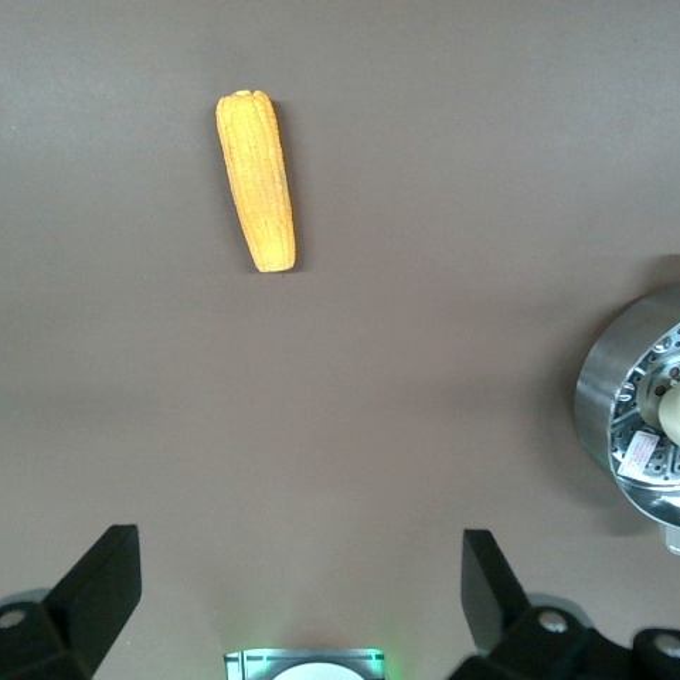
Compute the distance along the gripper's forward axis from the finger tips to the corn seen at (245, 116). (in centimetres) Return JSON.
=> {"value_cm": 31.6}
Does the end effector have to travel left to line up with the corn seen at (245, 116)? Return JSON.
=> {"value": true}
